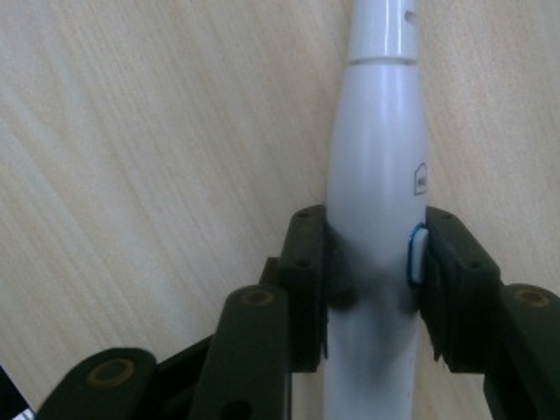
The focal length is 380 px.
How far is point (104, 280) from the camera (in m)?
0.125
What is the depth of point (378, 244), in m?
0.086
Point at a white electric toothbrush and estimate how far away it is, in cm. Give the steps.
Location: (375, 202)
Endpoints: (327, 209), (423, 210)
Size in pixels = √((423 − 327)² + (210 − 209)²) = 96 px
Real size ≈ 2.2 cm
Distance from the camera = focal length × real size ÷ size in pixels = 380 × 2.2 ÷ 96 = 8.7 cm
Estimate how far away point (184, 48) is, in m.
0.106
